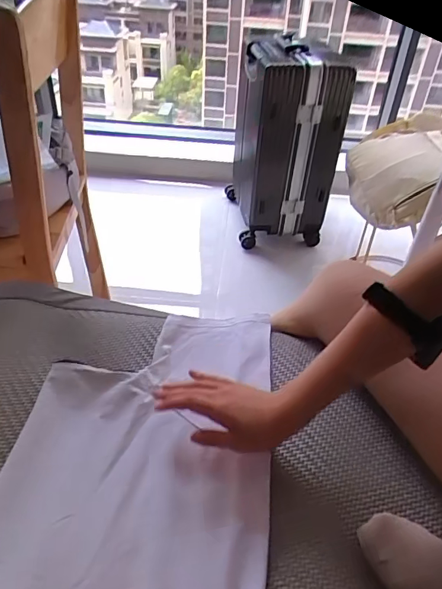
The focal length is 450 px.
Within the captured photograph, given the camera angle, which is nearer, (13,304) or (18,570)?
(18,570)

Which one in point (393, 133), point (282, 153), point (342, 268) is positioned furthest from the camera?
point (282, 153)

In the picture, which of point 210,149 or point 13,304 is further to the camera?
point 210,149

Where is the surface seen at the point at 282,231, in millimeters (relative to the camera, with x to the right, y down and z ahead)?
(232, -236, 1685)

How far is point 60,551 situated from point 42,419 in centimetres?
14.9

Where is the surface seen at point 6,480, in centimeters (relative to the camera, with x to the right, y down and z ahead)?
(-22.6, 19.6, 47.5)

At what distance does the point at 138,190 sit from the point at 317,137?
107.7cm

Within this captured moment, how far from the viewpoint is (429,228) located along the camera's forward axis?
2.923 feet

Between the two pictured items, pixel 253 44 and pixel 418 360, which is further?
pixel 253 44

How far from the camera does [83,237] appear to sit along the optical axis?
3.915ft

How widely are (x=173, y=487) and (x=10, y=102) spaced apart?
0.608m

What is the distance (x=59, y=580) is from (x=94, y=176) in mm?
1976

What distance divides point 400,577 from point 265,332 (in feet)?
1.104

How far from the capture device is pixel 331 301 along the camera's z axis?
2.191 ft

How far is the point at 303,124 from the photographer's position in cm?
141.4

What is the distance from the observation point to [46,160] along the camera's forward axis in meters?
0.867

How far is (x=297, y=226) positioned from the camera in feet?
5.482

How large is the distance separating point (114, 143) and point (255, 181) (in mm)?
982

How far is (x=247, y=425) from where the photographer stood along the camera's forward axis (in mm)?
463

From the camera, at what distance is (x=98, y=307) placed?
27.40 inches

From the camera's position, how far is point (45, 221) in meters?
0.912

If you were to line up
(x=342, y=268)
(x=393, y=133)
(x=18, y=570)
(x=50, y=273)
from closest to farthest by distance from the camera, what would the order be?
1. (x=18, y=570)
2. (x=342, y=268)
3. (x=50, y=273)
4. (x=393, y=133)

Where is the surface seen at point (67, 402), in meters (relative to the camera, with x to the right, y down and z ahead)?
(-0.187, 0.131, 0.546)
